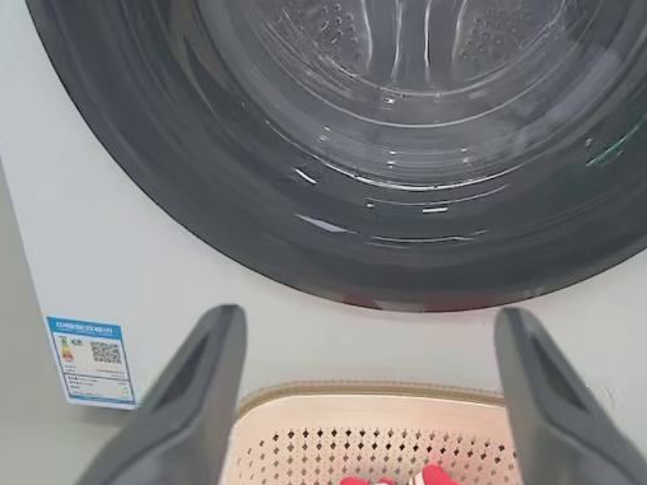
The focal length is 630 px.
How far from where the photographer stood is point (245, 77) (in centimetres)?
43.2

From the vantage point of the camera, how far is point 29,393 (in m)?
0.652

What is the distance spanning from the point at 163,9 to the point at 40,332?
0.460m

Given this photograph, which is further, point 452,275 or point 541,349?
point 452,275

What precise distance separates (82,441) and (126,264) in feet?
0.665

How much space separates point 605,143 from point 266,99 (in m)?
0.231

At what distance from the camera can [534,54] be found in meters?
0.409

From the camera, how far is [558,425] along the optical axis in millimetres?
76

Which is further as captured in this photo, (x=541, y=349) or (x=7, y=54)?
(x=7, y=54)

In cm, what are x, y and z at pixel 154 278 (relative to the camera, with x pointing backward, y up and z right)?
(-51.9, -3.0, -13.4)

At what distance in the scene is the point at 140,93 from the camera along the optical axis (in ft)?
1.324

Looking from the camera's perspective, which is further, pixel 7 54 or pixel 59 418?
pixel 59 418

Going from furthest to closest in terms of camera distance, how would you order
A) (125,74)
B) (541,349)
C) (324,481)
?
1. (324,481)
2. (125,74)
3. (541,349)

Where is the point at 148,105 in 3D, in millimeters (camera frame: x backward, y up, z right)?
(-407, 87, -111)

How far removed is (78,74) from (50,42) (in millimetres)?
24

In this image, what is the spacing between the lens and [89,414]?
24.99 inches

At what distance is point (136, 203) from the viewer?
1.577 feet

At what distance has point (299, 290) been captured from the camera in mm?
469

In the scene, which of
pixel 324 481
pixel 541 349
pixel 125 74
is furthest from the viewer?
pixel 324 481

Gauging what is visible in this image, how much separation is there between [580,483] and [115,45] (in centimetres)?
38.4

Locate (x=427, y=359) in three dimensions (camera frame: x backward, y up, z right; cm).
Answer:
(-53.4, -10.2, 9.0)

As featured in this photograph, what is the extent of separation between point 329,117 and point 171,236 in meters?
0.153

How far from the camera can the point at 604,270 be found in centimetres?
41.9
